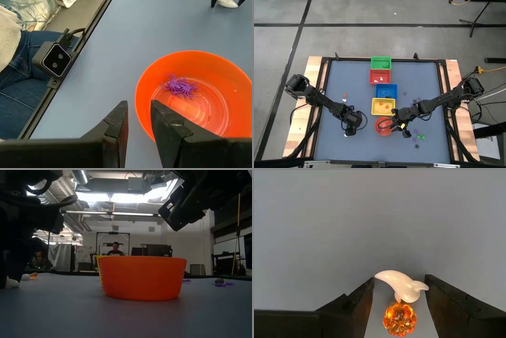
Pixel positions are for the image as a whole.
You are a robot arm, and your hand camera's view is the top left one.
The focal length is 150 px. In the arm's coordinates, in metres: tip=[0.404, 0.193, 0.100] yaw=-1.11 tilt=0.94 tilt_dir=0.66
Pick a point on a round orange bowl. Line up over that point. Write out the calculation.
Round orange bowl: at (236, 88)
Going straight down, the gripper lands at: (147, 129)
Gap right in the image ~ 0.097 m
Gap up in the image ~ 0.039 m
Image right, in the arm's axes = (cos(yaw), sin(yaw)) = (cos(-1.11), sin(-1.11)) = (0.445, -0.896)
Image up, in the arm's axes = (-sin(yaw), cos(yaw)) = (0.896, 0.445)
Move = gap right * image right + gap up * image up = 0.097 * (0.445, -0.896) + 0.039 * (0.896, 0.445) = (0.078, -0.070) m
Goal = tip + move = (0.404, 0.193) + (0.078, -0.070) = (0.482, 0.123) m
Length of the move = sqrt(0.078**2 + (-0.070)**2) = 0.105 m
Lined up already (within 0.02 m)? 0.105 >= 0.02, so no
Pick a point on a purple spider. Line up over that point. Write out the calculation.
Purple spider: at (180, 86)
Going straight down, the gripper lands at: (147, 129)
Gap right in the image ~ 0.043 m
Gap up in the image ~ 0.062 m
Image right, in the arm's axes = (cos(yaw), sin(yaw)) = (cos(-1.11), sin(-1.11)) = (0.445, -0.896)
Image up, in the arm's axes = (-sin(yaw), cos(yaw)) = (0.896, 0.445)
Move = gap right * image right + gap up * image up = 0.043 * (0.445, -0.896) + 0.062 * (0.896, 0.445) = (0.075, -0.011) m
Goal = tip + move = (0.404, 0.193) + (0.075, -0.011) = (0.479, 0.182) m
Length of the move = sqrt(0.075**2 + (-0.011)**2) = 0.076 m
Lined up already (within 0.02 m)? 0.076 >= 0.02, so no
